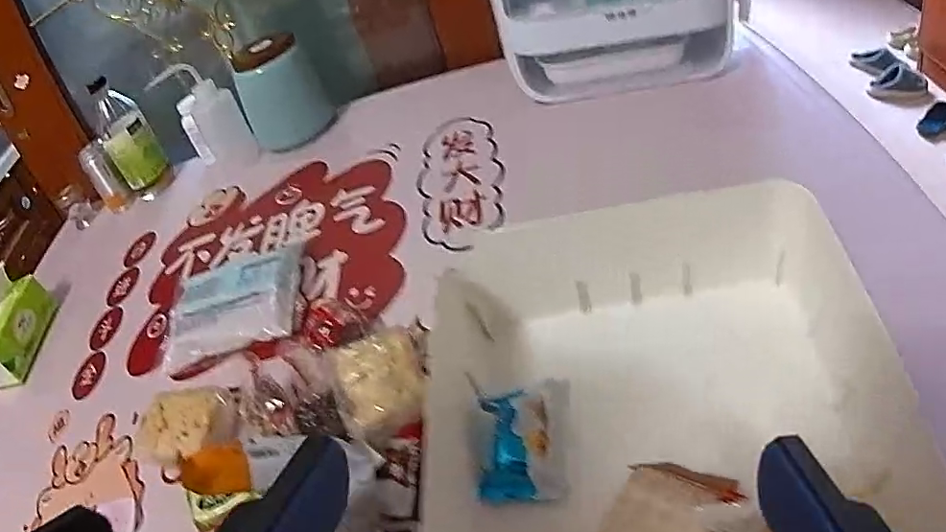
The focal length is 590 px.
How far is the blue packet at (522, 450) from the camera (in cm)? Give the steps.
Actual size: about 6.9 cm
Edge pixels: (522, 388), (522, 501)
Size in pixels = 501 - 388 = 113 px
Depth = focal length * actual size / size in pixels = 590 * 6.9 / 113 = 36.0 cm
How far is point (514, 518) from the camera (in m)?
0.327
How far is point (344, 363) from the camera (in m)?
0.400
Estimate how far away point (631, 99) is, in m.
0.617
